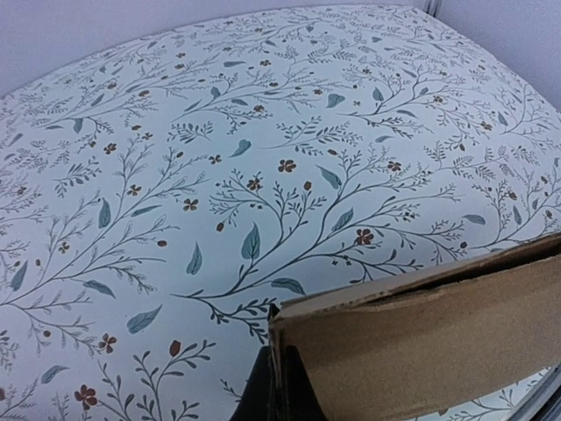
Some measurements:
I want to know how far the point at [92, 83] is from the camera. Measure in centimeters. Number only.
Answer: 38.6
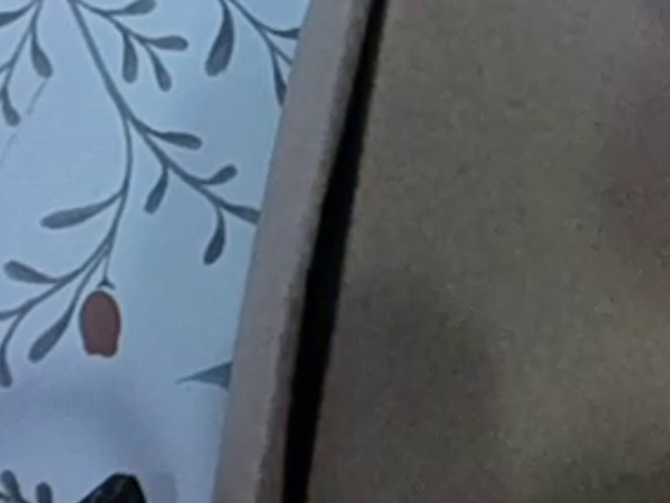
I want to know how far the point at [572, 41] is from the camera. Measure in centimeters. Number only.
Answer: 9.3
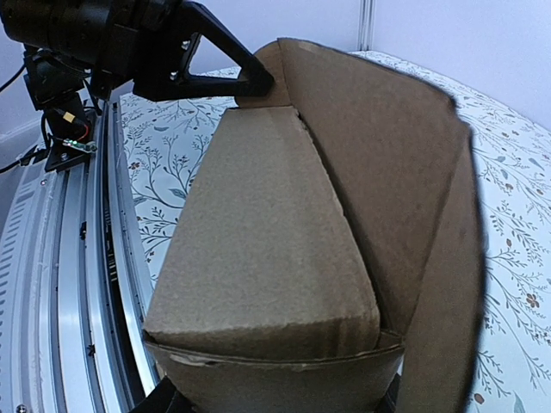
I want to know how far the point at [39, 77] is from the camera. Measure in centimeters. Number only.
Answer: 26.7
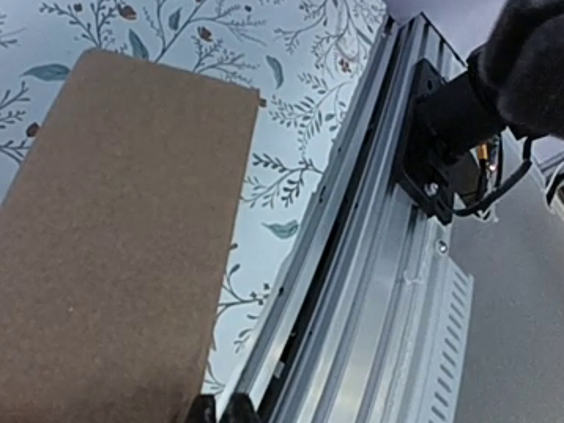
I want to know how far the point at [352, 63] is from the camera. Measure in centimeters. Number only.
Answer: 44.1
